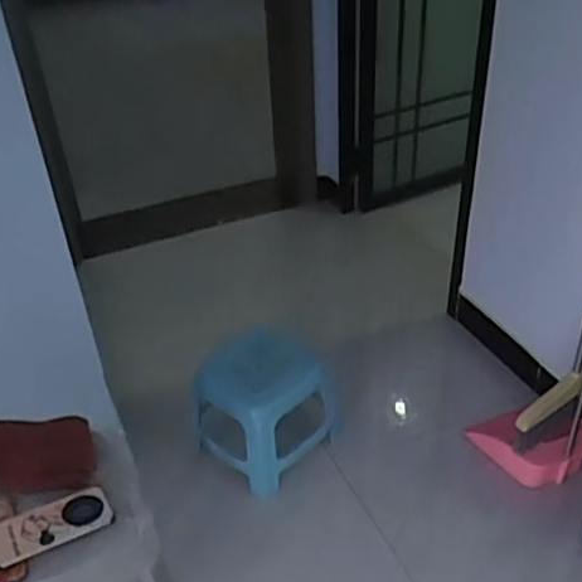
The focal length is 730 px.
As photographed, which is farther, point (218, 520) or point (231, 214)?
point (231, 214)

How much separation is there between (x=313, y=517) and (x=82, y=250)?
4.850 ft

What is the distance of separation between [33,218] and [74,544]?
677 mm

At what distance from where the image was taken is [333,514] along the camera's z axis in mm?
1599

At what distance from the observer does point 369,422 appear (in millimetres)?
1738

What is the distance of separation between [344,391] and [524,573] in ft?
1.892

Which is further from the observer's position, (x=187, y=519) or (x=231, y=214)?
(x=231, y=214)

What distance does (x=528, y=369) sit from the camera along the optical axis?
6.204ft

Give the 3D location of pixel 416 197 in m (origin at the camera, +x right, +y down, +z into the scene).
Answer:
(0.493, -0.367, 2.847)

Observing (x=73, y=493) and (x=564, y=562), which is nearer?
(x=73, y=493)

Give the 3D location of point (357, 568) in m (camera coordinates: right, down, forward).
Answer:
(0.138, 0.582, 1.489)

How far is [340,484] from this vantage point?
1.657m

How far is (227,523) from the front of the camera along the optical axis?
1546 mm

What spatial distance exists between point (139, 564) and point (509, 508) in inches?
34.52

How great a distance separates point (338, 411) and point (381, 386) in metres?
0.140

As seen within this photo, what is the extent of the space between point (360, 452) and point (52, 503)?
814 millimetres

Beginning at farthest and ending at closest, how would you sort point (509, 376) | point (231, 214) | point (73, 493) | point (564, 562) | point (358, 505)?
point (231, 214) → point (509, 376) → point (358, 505) → point (564, 562) → point (73, 493)

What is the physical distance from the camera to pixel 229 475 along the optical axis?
167.9 cm

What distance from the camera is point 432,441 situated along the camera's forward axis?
1741 millimetres

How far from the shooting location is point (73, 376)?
165.4 centimetres

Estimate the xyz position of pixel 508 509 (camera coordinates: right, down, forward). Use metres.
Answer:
(0.484, 0.487, 1.568)

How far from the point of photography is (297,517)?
1589 mm

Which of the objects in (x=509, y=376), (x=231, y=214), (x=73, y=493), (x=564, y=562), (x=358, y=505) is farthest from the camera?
(x=231, y=214)
